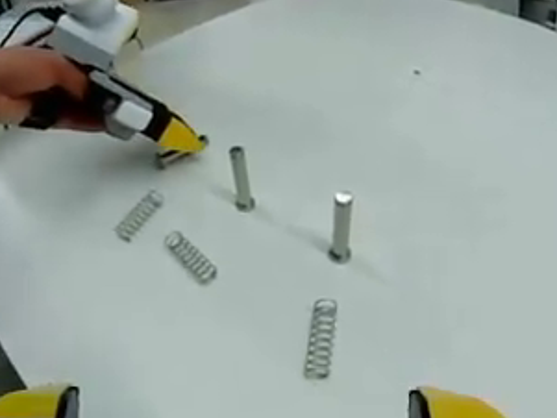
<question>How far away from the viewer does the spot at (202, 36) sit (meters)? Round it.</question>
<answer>~0.72 m.</answer>
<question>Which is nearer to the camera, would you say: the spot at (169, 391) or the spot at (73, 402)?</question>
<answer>The spot at (73, 402).</answer>
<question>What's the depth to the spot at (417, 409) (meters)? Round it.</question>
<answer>~0.08 m.</answer>
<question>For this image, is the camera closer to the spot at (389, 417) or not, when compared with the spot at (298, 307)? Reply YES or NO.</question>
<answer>YES.</answer>
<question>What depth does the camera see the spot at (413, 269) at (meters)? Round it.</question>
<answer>~0.28 m.</answer>
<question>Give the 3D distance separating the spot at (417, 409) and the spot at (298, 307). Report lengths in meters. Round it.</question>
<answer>~0.18 m.</answer>
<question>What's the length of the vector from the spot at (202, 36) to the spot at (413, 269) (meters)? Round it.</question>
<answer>~0.64 m.</answer>
